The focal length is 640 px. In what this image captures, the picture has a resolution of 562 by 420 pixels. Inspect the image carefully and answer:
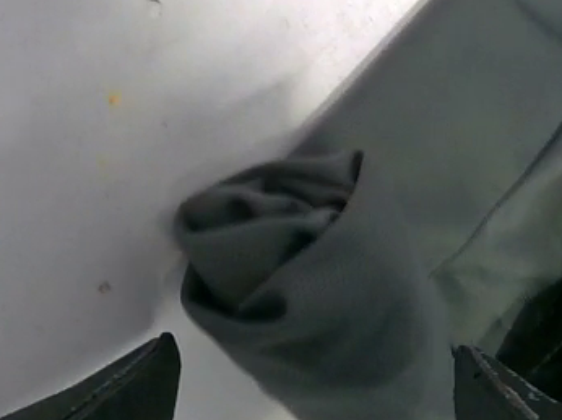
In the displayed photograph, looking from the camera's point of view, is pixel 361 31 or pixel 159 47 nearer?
pixel 159 47

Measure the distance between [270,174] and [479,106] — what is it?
0.081 m

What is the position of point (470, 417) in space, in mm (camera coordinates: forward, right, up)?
(123, 38, -42)

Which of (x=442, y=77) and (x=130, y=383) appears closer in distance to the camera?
(x=130, y=383)

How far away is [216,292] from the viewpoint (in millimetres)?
156

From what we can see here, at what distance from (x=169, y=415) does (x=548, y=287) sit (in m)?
0.161

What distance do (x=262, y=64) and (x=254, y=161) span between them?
24mm

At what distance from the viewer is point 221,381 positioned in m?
0.180

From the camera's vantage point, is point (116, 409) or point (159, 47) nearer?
point (116, 409)

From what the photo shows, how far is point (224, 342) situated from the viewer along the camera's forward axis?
16.1cm

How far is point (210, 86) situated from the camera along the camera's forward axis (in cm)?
15.5

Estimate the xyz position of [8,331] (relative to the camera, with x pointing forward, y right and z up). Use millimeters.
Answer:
(140, -58, -26)

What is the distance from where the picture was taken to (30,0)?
0.421 feet

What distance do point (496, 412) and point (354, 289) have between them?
0.189 feet

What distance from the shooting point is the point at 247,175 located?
0.165 m

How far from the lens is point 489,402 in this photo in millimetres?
106

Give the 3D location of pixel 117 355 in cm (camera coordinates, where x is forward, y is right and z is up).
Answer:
(15.7, -4.0, -3.6)

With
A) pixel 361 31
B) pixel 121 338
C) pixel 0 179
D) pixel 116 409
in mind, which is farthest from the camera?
pixel 361 31

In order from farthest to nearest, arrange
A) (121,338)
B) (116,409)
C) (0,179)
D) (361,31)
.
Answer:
(361,31) > (121,338) > (0,179) > (116,409)

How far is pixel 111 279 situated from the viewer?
0.151 meters

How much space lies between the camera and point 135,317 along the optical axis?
0.157 meters

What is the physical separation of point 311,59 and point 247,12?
0.022m
